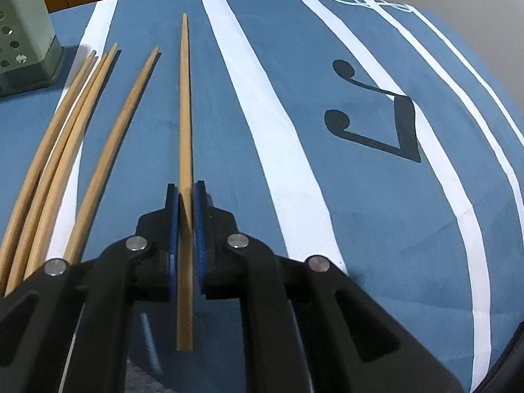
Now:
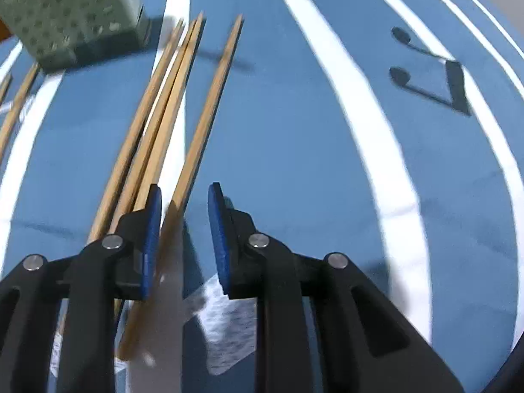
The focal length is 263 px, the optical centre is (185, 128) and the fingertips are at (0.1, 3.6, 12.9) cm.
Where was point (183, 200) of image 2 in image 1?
[76, 258]
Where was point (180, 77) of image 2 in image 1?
[80, 122]
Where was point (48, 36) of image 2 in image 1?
out of view
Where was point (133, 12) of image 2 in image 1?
[39, 45]
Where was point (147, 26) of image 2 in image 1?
[58, 57]
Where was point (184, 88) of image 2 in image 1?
[82, 136]
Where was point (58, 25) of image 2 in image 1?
out of view
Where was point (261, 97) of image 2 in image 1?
[164, 151]
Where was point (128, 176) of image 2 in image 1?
[21, 235]
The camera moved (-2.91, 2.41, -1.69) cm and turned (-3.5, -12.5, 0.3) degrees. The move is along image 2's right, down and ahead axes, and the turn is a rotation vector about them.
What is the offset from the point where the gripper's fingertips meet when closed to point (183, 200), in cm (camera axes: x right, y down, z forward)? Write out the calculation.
In image 1: (76, 258)
Lens distortion: too large to triangulate
Estimated depth ≈ 13.6 cm
Right of the camera = (x - centre x) * depth / focal length = (183 - 185) * 13.6 / 263 = -0.1 cm
Down from the camera = (y - centre y) * depth / focal length = (200 - 128) * 13.6 / 263 = 3.7 cm
From the fingertips = (right, down, depth) - fingertips = (-0.1, 3.7, 13.6) - (0.1, 3.6, 12.9) = (-0.2, 0.1, 0.7) cm
Between the fingers? maybe
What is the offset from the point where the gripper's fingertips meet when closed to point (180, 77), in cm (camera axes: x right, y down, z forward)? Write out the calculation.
In image 1: (80, 122)
Lens distortion: too large to triangulate
Estimated depth ≈ 18.9 cm
Right of the camera = (x - centre x) * depth / focal length = (180 - 185) * 18.9 / 263 = -0.4 cm
Down from the camera = (y - centre y) * depth / focal length = (77 - 128) * 18.9 / 263 = -3.7 cm
From the fingertips = (right, down, depth) - fingertips = (-0.4, -3.7, 18.9) - (0.1, 3.6, 12.9) = (-0.5, -7.3, 6.0) cm
Between the fingers? no
